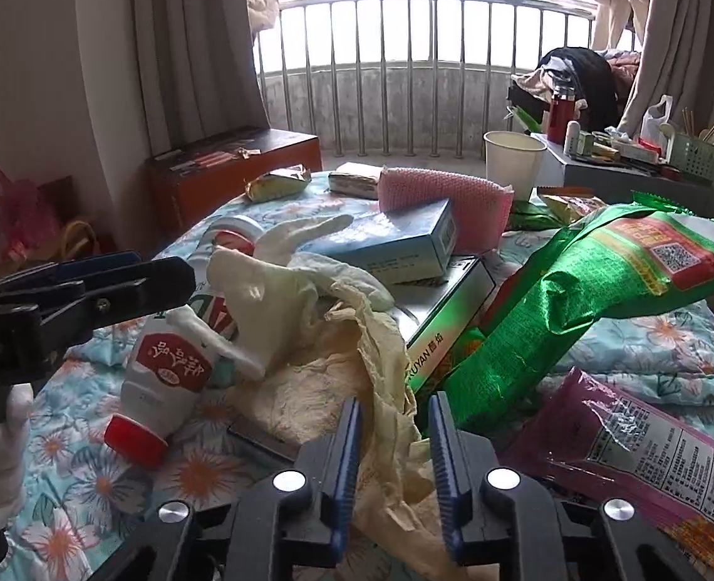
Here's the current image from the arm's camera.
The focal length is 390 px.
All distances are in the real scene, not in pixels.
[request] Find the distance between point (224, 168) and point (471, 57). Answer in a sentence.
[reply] The direct distance between point (224, 168) and point (471, 57) works out to 1706 mm.
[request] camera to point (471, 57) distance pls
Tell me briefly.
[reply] Along the camera's viewing axis, point (471, 57) is 1863 mm out.
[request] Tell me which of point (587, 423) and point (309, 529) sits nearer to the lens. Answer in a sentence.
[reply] The nearer to the camera, of point (587, 423) and point (309, 529), is point (309, 529).
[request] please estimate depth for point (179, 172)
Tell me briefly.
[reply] Point (179, 172) is at a depth of 971 mm.
